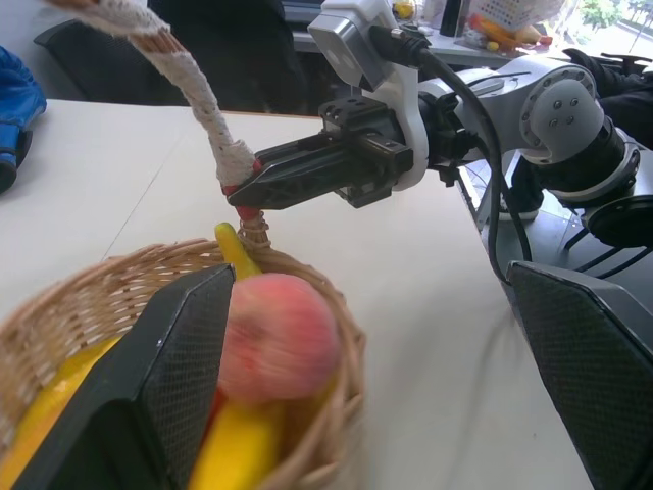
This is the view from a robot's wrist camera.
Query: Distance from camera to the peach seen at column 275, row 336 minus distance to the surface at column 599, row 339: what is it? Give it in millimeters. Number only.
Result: 109
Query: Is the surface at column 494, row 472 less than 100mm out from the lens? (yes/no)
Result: no
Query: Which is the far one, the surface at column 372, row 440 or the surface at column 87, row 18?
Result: surface at column 372, row 440
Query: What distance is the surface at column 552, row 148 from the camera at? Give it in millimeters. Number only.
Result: 279
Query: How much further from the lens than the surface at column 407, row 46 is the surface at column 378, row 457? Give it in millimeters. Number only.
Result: 73
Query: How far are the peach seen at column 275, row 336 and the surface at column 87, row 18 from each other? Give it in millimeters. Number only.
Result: 134
